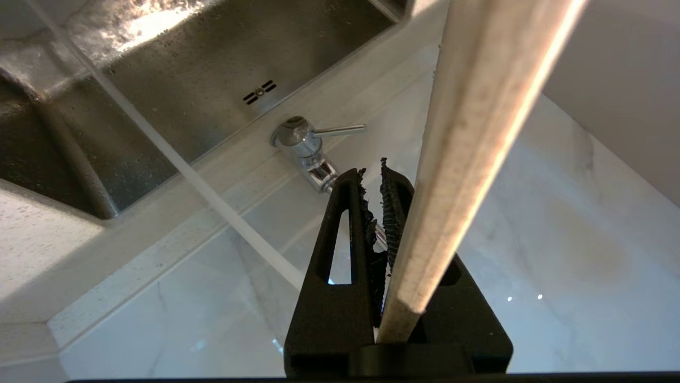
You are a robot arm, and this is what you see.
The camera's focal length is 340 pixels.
Input: Could you estimate how far the point at (x=97, y=266) is from the camera in millimeters? No need to be exact. Write numbers in words.
Output: four hundred forty-six millimetres
Input: Could you estimate how far the point at (x=356, y=83) is from the camera in millimeters? No need to be exact. Write numbers in words.
Output: five hundred sixty-six millimetres
Input: Could you estimate how far the point at (x=547, y=165) is from the camera in millimeters? No need to be exact. Write numbers in words.
Output: five hundred eighty-three millimetres
